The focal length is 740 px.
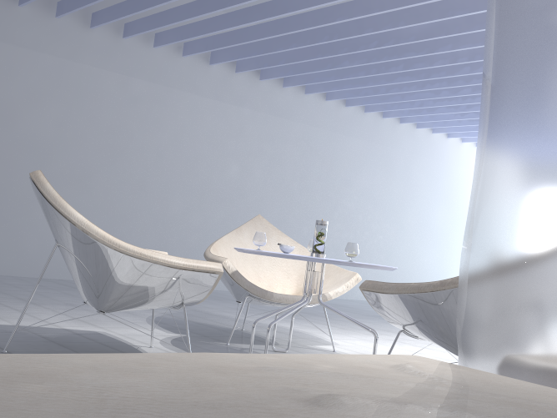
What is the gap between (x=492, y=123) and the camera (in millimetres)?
1454

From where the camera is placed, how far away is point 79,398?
27.0 inches

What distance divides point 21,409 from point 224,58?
752 cm

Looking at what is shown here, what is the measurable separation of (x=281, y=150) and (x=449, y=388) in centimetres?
796

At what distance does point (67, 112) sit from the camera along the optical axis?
7166mm

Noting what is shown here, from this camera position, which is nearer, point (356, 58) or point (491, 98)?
point (491, 98)

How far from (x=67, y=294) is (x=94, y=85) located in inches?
96.7

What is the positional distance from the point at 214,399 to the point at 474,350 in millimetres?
748

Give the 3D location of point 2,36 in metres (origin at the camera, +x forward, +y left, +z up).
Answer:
(6.76, 2.49, 1.56)

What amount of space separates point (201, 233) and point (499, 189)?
6870 millimetres

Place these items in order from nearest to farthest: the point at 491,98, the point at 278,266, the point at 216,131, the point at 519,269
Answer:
1. the point at 519,269
2. the point at 491,98
3. the point at 278,266
4. the point at 216,131

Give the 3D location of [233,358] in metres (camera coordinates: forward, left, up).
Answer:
(1.02, 0.06, -0.21)

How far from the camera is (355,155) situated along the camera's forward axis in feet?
31.5

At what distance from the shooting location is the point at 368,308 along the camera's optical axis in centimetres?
838

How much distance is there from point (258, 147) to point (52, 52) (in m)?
2.57

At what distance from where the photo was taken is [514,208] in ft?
4.60

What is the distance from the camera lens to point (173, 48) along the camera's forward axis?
787 centimetres

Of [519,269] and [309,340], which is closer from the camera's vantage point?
[519,269]

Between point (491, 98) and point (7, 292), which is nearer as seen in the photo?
point (491, 98)

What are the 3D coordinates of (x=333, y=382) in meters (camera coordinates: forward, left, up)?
(0.88, -0.07, -0.21)

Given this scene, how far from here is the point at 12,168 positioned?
6.86 m

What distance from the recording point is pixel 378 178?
389 inches

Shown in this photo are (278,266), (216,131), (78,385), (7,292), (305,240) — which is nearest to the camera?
(78,385)
